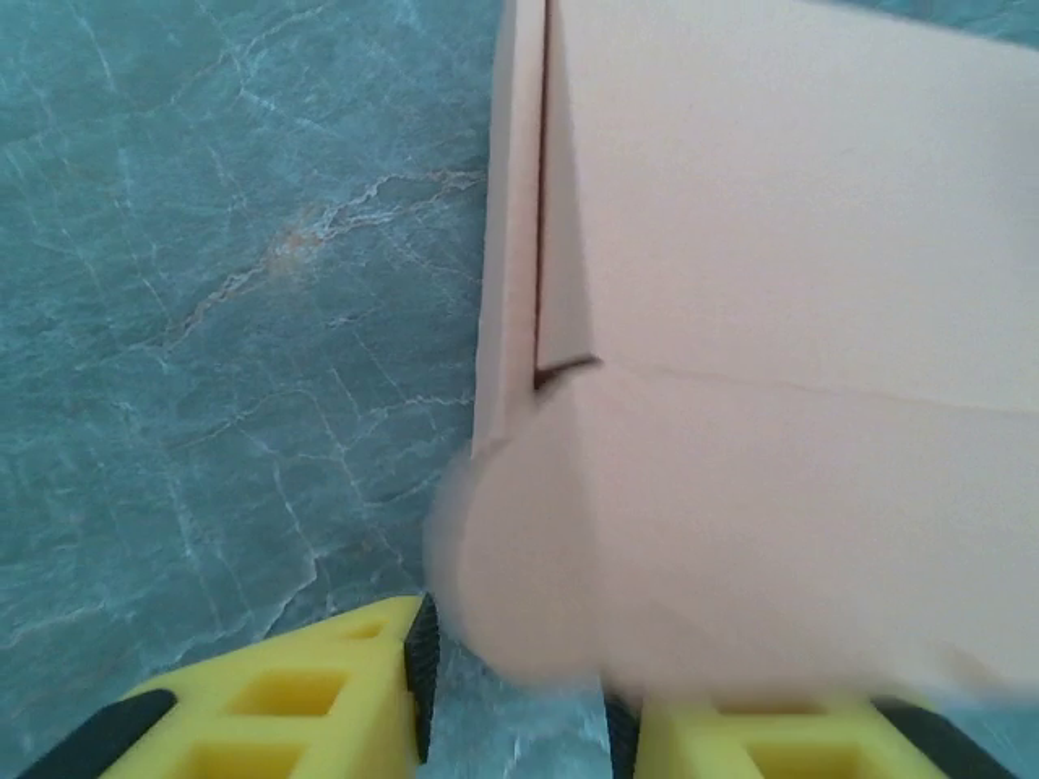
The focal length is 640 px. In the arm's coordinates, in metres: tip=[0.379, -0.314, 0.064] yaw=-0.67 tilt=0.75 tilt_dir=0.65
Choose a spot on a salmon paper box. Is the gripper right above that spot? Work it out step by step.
Salmon paper box: at (861, 150)
Going straight down, the gripper lands at: (519, 627)
Error right in the image ≈ 0.065 m
Error up in the image ≈ 0.084 m
Image right, in the arm's axes = (cos(yaw), sin(yaw)) = (cos(-0.67), sin(-0.67)) = (0.784, -0.621)
Image up, in the arm's axes = (-sin(yaw), cos(yaw)) = (0.621, 0.784)
Move = error right × image right + error up × image up = 0.065 × (0.784, -0.621) + 0.084 × (0.621, 0.784) = (0.103, 0.025) m
Goal = tip + move = (0.379, -0.314) + (0.103, 0.025) = (0.482, -0.289) m
Length of the move = √(0.103² + 0.025²) = 0.106 m
Lined up (within 0.02 m)? 0.106 ≥ 0.02, so no
